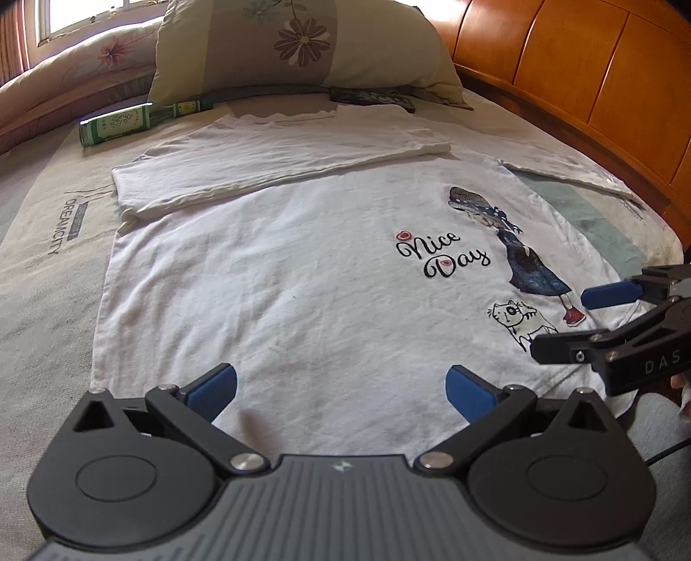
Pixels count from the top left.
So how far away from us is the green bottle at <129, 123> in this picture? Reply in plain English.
37.8 cm or so.

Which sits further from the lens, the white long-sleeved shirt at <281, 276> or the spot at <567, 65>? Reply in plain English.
The spot at <567, 65> is further.

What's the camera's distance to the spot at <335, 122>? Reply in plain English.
That's 40.5 cm.

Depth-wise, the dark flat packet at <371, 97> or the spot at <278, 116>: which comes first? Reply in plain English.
The spot at <278, 116> sits closer.

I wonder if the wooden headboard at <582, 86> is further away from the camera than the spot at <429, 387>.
Yes

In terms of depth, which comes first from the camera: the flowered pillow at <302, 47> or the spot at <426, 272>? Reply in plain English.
Closer: the spot at <426, 272>

